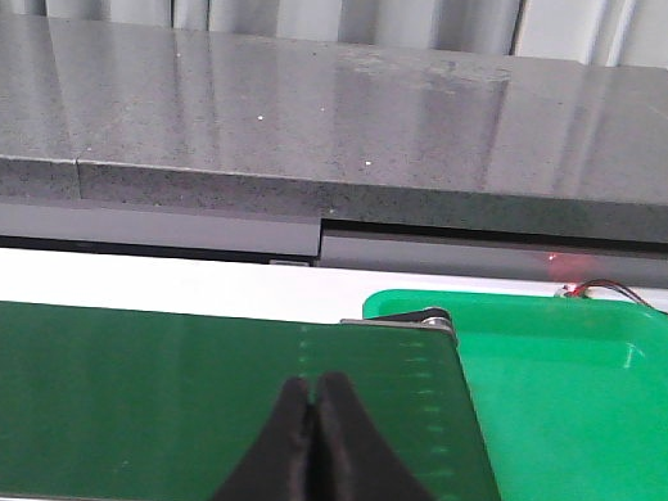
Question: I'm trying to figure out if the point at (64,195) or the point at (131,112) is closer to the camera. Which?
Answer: the point at (64,195)

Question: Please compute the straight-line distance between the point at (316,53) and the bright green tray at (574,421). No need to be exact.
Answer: 736 mm

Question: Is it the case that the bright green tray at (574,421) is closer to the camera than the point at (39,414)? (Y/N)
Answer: N

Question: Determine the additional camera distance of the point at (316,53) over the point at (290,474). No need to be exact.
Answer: 939 mm

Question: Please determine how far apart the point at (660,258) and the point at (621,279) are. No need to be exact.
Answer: 40 mm

